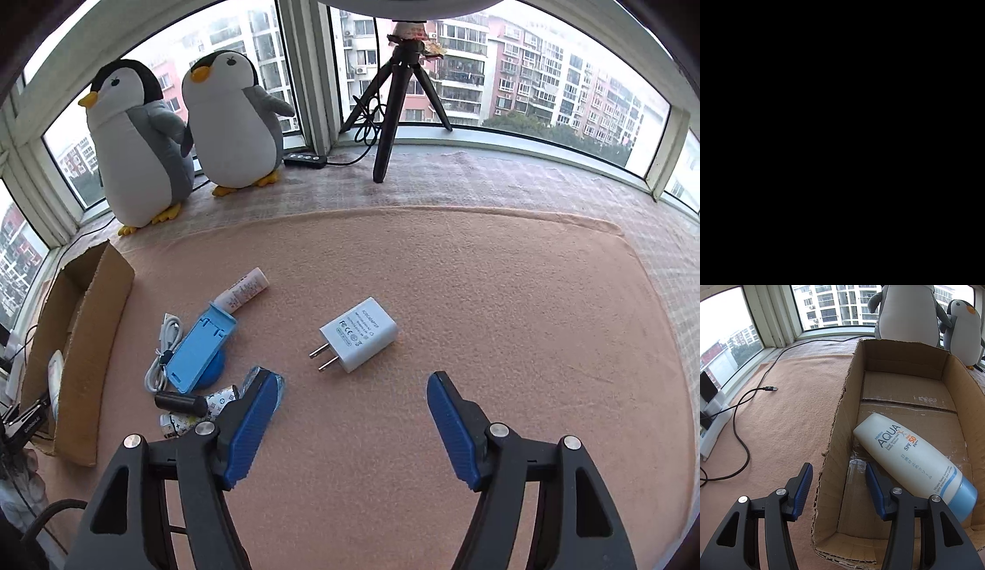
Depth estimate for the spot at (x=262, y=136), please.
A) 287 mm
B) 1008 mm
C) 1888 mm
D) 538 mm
A)
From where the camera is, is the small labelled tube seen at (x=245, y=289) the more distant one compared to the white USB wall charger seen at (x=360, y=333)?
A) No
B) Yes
B)
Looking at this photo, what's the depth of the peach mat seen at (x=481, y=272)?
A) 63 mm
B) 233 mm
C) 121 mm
B)
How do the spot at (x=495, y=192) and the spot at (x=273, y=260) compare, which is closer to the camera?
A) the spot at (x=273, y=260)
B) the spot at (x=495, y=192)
A)
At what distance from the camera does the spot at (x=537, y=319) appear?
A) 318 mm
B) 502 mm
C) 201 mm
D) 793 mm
C)
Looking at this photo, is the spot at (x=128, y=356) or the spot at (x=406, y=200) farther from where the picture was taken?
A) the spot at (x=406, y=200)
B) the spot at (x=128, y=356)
A)
